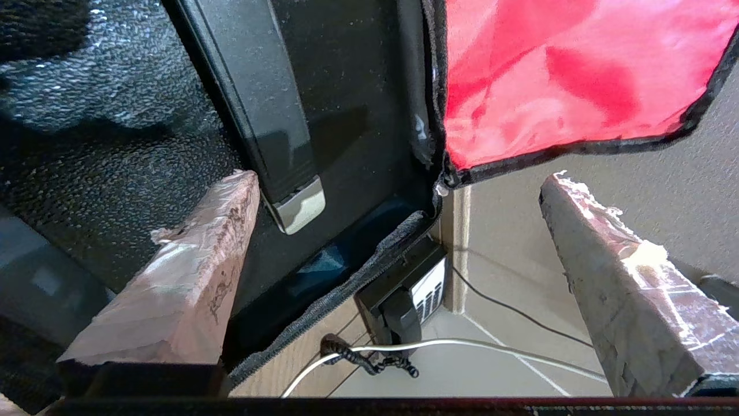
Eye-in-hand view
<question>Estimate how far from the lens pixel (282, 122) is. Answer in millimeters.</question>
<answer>157 mm</answer>
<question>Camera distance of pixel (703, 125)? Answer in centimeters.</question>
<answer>25.8 cm</answer>
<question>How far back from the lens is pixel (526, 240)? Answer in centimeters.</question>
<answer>46.9 cm</answer>
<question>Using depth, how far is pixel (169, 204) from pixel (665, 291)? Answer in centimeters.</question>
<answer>16.4 cm</answer>
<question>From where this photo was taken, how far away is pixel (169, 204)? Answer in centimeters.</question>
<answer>15.0 cm</answer>
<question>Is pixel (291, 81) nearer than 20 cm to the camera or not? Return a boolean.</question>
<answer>true</answer>
